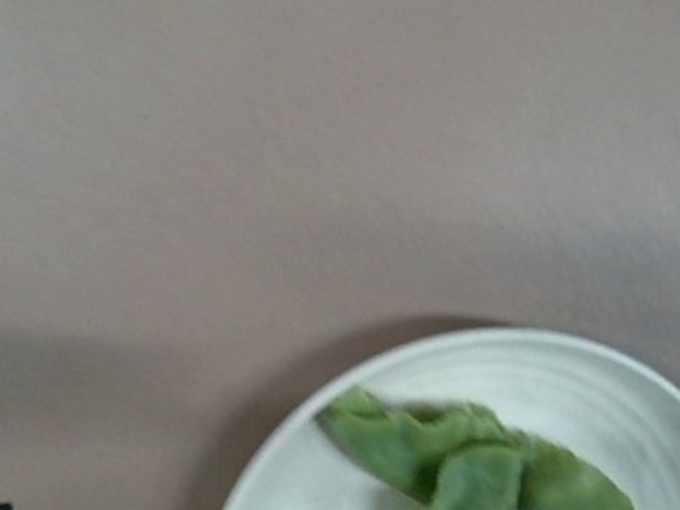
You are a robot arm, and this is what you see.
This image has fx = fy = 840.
Could you estimate how far the surface at (246, 345) is from the camera?
11 in

How far from the camera would you say the surface at (592, 104) is?
12 in

Please determine how far apart the surface at (291, 216) and the surface at (590, 300) are.
4 in

how far the surface at (246, 345) from the surface at (390, 156)
3 in

how far away is the surface at (65, 199) from the surface at (541, 278)
7 in

What's the depth of the surface at (65, 199) in this frame?
11 in

At what distance from the camera does the surface at (390, 156) appear?
11 in

Compute the depth of the surface at (291, 216) in camera coordinates.
11 in

